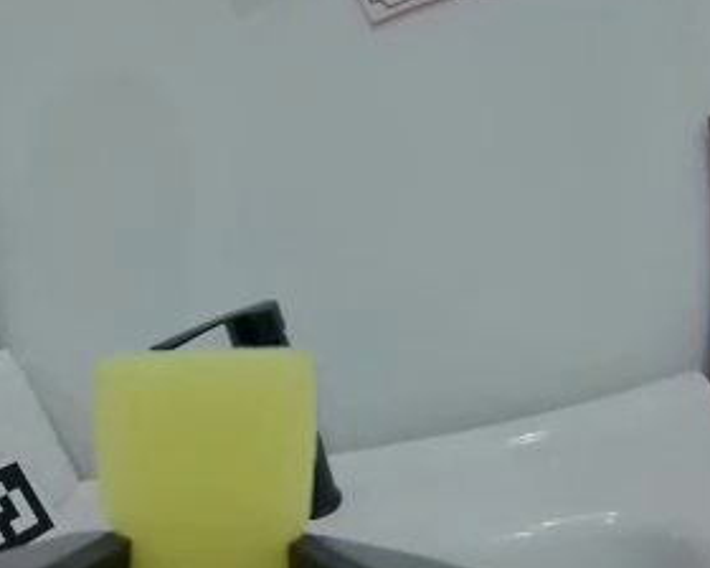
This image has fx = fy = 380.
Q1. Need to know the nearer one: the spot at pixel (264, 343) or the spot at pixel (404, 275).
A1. The spot at pixel (264, 343).

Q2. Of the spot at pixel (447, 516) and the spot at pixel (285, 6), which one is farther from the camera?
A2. The spot at pixel (285, 6).

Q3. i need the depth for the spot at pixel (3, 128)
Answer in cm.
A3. 36.7cm.

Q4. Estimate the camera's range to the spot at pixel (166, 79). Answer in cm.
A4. 35.0cm.

